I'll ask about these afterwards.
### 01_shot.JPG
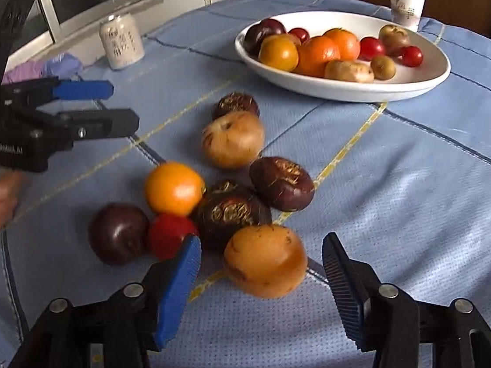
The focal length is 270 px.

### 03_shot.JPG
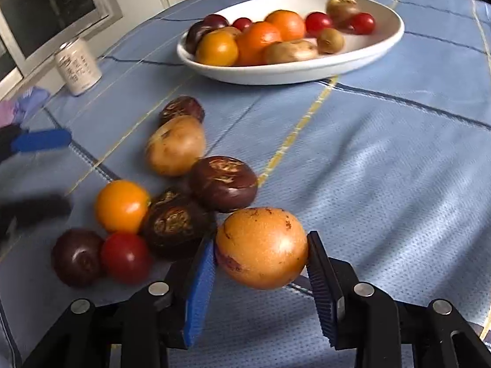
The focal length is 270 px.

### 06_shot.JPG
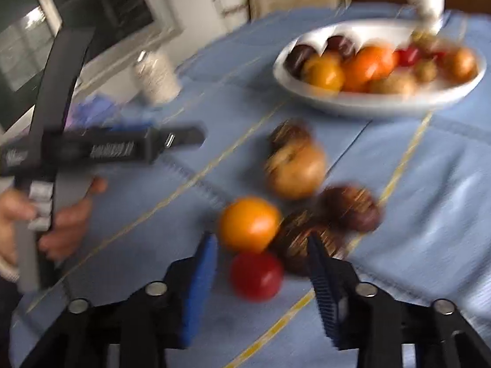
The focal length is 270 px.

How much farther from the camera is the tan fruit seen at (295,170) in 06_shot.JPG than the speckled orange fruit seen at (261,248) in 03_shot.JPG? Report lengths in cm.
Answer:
8.1 cm
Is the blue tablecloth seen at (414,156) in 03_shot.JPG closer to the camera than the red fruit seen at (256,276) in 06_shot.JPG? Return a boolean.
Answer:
false
